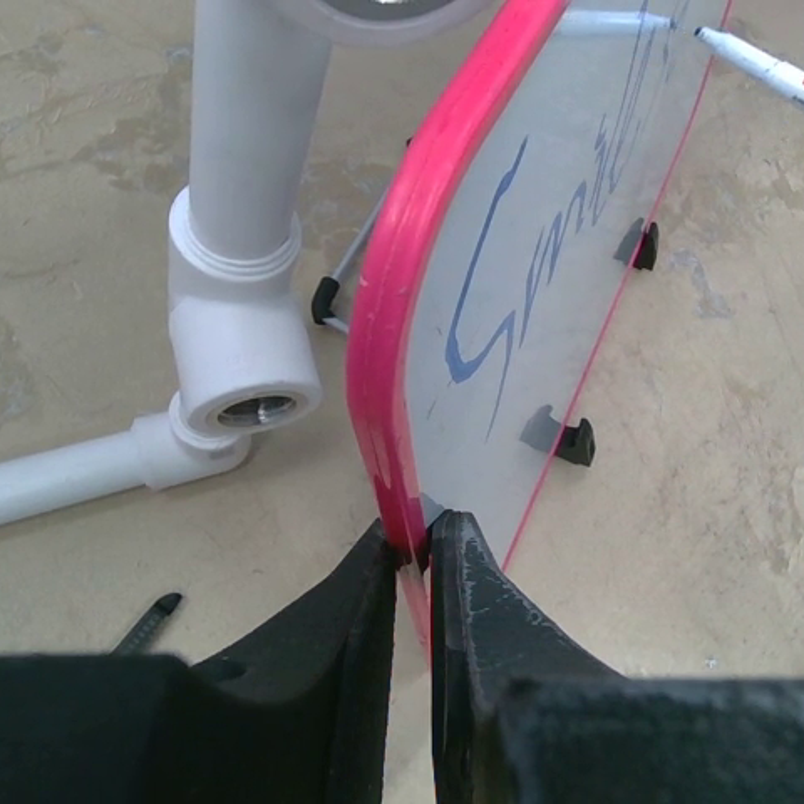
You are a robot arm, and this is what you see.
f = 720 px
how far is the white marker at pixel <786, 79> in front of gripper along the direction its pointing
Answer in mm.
157 millimetres
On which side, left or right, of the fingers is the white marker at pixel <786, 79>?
right
